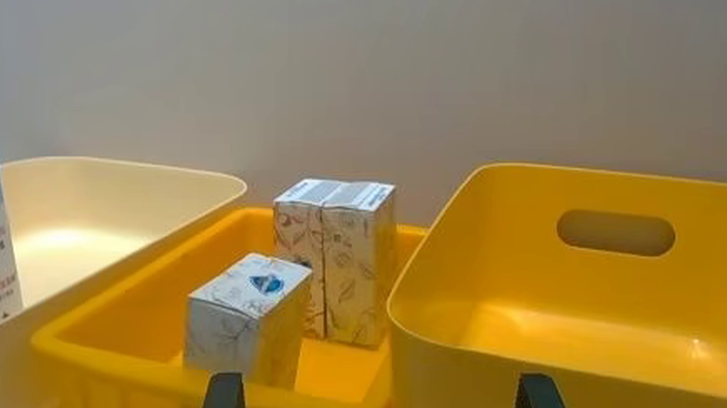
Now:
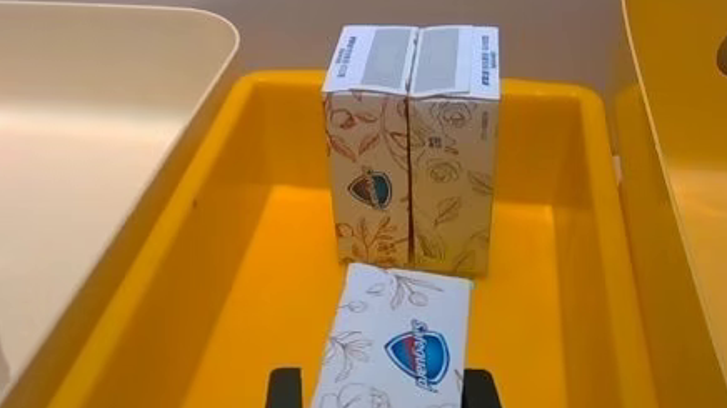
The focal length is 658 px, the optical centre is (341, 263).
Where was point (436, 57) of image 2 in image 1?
[348, 193]
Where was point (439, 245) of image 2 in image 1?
[342, 318]
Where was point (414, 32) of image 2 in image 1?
[343, 184]
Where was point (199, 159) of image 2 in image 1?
[195, 238]
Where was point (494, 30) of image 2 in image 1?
[391, 187]
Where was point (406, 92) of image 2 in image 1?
[321, 204]
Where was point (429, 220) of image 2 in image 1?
[335, 298]
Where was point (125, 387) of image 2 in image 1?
[108, 332]
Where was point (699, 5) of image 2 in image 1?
[537, 193]
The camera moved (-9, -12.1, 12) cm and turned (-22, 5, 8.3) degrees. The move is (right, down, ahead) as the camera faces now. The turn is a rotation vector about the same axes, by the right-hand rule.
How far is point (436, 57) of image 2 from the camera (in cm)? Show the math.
In image 1: (348, 193)
Lens distortion: small
With the camera's turn undone = (348, 193) rotated by (22, -5, -8.3) degrees = (255, -84)
Disparity in x = 255 - 436 = -181 px
Pixels from centre = 255 - 341 = -86 px
Depth = (focal length × move right - pixels from centre × move ahead) / disparity = (658 × (-9) - (-86) × 12) / (-181) = (-5922 - (-1032)) / (-181) = -4890 / (-181) = 27.0 cm
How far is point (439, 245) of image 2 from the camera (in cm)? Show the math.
In image 1: (342, 318)
Lens distortion: small
With the camera's turn undone = (342, 318) rotated by (22, -5, -8.3) degrees = (272, 63)
Disparity in y = 63 - 245 = -182 px
Pixels from centre = 63 - 263 = -200 px
Depth = (focal length × move down - pixels from centre × move ahead) / disparity = (658 × (-12.1) - (-200) × 12) / (-182) = (-7961.8 - (-2400)) / (-182) = -5561.8 / (-182) = 30.6 cm
